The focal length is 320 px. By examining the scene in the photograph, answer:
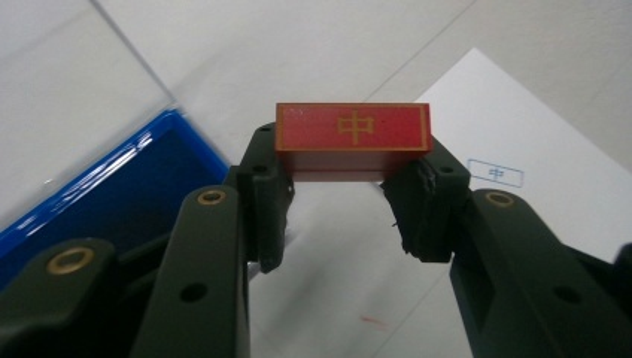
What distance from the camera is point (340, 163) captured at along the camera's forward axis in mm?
89

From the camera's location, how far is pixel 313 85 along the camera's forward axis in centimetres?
18.5

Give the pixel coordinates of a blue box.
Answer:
[112,194]

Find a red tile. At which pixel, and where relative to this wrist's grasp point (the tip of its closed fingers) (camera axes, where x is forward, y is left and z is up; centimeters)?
(352,137), offset (-2.9, -0.4, 0.5)

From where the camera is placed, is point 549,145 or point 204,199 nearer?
point 204,199

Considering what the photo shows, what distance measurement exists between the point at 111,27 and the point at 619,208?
0.303 m

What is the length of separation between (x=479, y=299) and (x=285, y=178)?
57 mm

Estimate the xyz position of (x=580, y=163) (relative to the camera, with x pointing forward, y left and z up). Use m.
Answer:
(0.176, -0.145, 0.009)

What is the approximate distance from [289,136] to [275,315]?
4.11 inches

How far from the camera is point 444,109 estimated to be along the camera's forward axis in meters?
0.182

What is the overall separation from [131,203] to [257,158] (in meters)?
0.097

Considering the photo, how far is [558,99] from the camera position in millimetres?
187

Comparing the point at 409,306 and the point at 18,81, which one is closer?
the point at 409,306

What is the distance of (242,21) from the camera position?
0.196 metres

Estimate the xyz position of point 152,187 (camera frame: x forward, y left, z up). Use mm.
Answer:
(152, 77, -4)

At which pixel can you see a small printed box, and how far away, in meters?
(494,173), 0.172 meters

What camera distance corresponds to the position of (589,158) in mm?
177

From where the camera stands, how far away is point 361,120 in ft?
0.258

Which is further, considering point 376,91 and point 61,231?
point 376,91

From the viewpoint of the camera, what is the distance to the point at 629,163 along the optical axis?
0.178 m
